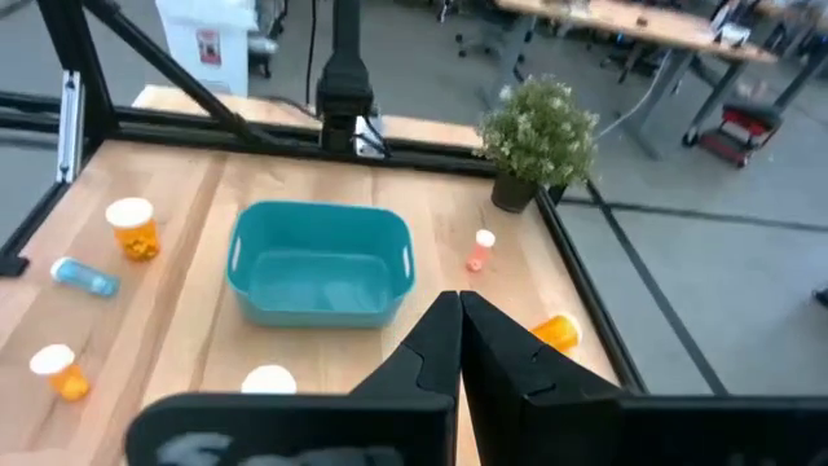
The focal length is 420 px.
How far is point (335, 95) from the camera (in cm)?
64.2
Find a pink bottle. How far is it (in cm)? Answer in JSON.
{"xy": [484, 238], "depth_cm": 57.4}
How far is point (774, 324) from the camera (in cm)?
193.9
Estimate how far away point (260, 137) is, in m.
0.68
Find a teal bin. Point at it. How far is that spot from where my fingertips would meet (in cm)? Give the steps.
Where the fingertips would meet: pixel (456, 306), depth ≈ 10.9 cm
Teal bin: pixel (320, 259), depth ≈ 56.3 cm
Forward = object depth − fingertip depth = 56.3 − 10.9 = 45.4 cm
Right of the fingertips ≈ -13.9 cm
Down from the fingertips ≈ 1.5 cm
Total distance = √(forward² + right² + down²) = √(45.4² + (-13.9)² + 1.5²) = 47.5 cm
